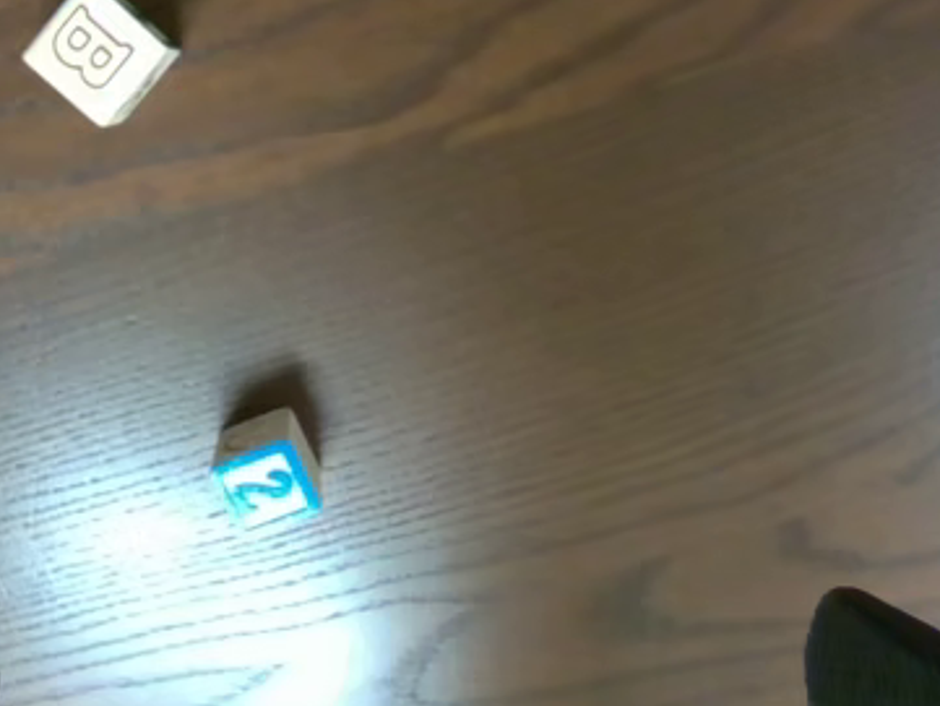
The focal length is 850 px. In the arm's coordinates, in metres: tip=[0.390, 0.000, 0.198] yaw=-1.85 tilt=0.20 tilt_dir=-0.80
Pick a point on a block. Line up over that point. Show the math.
Block: at (97, 53)
Spot straight below the gripper: (327, 296)
Error right in the picture ~ -0.065 m
Error up in the picture ~ 0.078 m
Picture right, in the arm's axes = (cos(yaw), sin(yaw)) = (cos(-1.85), sin(-1.85)) = (-0.276, -0.961)
Picture up, in the arm's axes = (-sin(yaw), cos(yaw)) = (0.961, -0.276)
Move = error right * picture right + error up * picture up = -0.065 * (-0.276, -0.961) + 0.078 * (0.961, -0.276) = (0.093, 0.041) m
Goal = tip + move = (0.390, 0.000) + (0.093, 0.041) = (0.483, 0.041) m
Length of the move = sqrt(0.093**2 + 0.041**2) = 0.102 m
Lined up already (within 0.02 m)? 0.102 >= 0.02, so no
